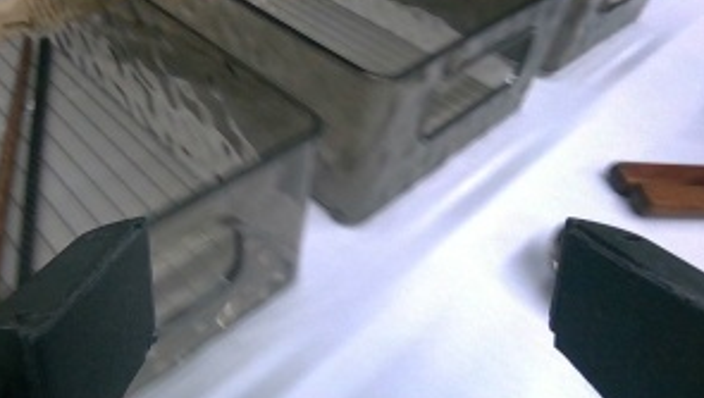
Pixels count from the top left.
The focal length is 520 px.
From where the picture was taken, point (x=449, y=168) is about 0.27 meters away.
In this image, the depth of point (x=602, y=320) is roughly 0.08 meters.
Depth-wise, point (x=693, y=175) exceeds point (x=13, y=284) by 0.09 meters.
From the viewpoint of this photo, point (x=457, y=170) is 0.27 meters away.
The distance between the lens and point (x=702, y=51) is 0.39 meters.
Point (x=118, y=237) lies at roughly 0.08 meters from the camera.
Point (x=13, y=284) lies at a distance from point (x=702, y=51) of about 0.45 meters.
